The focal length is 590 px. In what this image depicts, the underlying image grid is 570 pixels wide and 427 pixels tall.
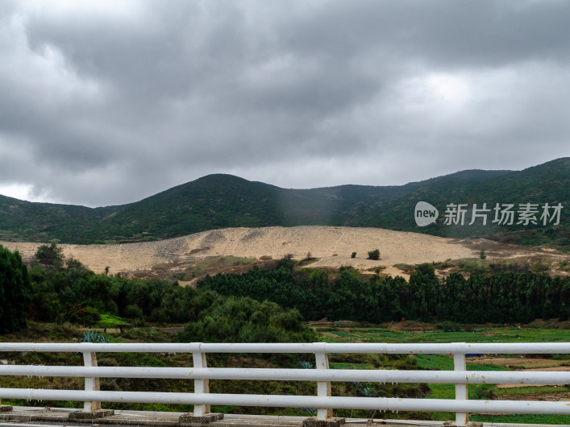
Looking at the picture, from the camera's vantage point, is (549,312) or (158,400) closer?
(158,400)

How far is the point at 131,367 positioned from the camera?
21.4 ft

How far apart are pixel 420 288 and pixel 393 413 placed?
51402mm

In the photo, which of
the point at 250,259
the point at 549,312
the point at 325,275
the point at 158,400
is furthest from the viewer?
the point at 250,259

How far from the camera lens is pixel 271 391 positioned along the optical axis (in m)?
11.7

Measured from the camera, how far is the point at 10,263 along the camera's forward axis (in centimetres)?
2457

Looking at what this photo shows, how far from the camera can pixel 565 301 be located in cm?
5410

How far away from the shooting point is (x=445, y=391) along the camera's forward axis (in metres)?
16.0

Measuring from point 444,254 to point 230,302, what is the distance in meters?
55.7

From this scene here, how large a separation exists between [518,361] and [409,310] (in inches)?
1278

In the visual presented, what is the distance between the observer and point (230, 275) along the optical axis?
65869mm

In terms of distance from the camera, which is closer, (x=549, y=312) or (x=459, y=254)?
(x=549, y=312)

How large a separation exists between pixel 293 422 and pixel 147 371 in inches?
66.6

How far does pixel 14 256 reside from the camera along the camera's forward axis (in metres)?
25.5

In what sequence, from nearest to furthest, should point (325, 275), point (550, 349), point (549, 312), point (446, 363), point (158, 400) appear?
point (550, 349)
point (158, 400)
point (446, 363)
point (549, 312)
point (325, 275)

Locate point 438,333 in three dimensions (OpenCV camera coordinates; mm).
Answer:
(11736, 9198, 45045)

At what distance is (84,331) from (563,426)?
20.8m

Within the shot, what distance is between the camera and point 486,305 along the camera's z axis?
5645 centimetres

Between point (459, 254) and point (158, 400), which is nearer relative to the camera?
point (158, 400)

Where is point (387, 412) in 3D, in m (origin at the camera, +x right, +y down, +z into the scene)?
(1.73, 3.36, 9.96)

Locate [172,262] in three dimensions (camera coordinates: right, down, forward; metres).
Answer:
(-15.26, 6.60, 78.97)

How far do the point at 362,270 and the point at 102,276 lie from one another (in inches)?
1625

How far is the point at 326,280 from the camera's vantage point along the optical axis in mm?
64877
